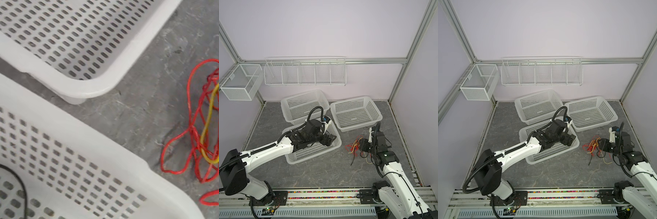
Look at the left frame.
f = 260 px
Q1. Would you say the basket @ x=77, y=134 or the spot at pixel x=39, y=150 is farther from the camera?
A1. the spot at pixel x=39, y=150

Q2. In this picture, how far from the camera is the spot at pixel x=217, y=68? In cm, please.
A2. 36.0 cm

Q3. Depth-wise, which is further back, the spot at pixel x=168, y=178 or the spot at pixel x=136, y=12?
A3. the spot at pixel x=136, y=12

